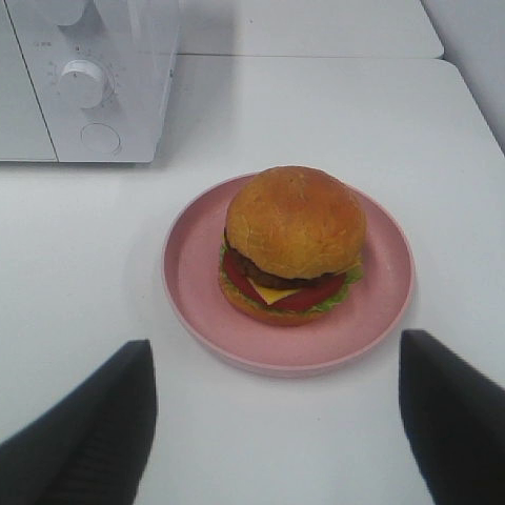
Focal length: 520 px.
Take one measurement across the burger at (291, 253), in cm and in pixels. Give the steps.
Physical size ≈ 12.1 cm
Edges: (286, 325), (298, 166)
Size in the image = √((298 − 286)² + (325 − 166)²) = 159 px
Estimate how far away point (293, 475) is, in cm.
34.2
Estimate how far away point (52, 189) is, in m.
0.519
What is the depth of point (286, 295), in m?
0.378
